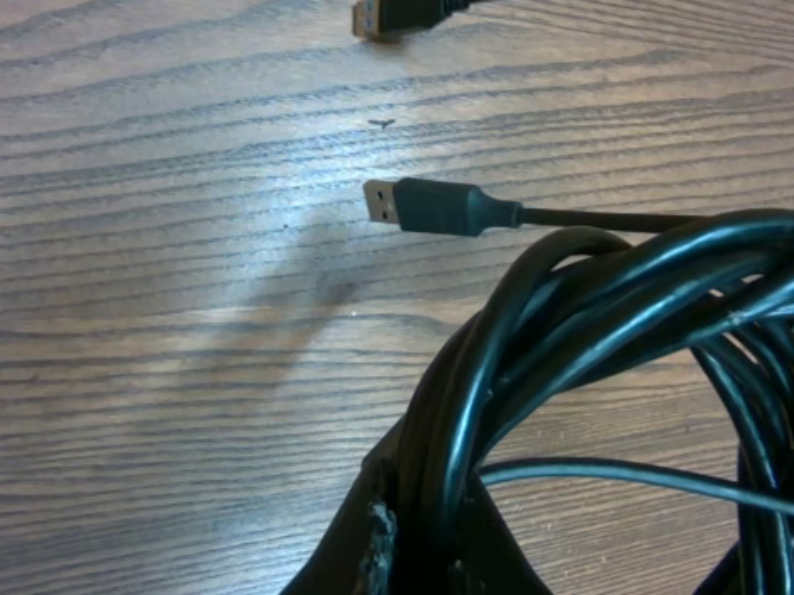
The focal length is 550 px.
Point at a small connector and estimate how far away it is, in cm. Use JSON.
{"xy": [434, 207], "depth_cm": 14.8}
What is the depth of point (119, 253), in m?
0.189
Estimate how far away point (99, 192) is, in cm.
18.7
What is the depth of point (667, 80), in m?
0.276
